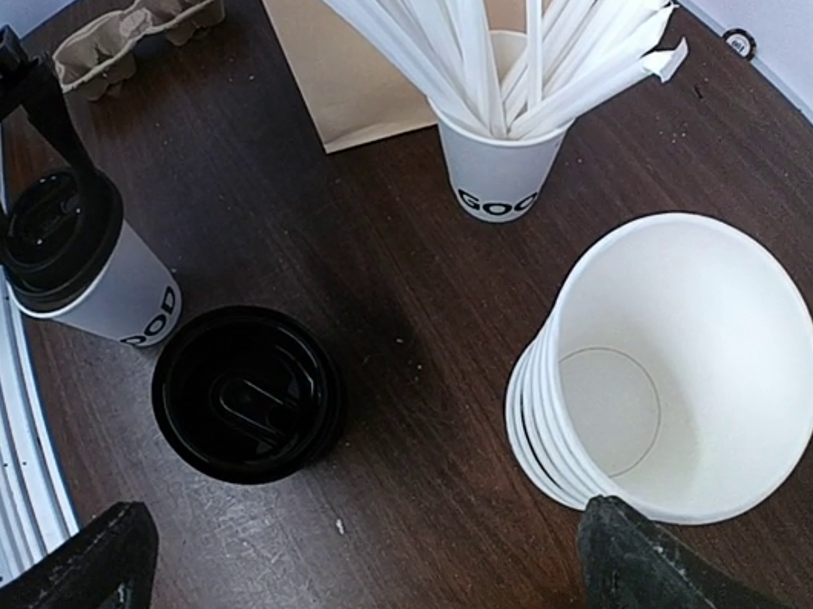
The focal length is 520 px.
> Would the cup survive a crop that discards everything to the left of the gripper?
yes
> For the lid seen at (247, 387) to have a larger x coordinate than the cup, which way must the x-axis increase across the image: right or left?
left
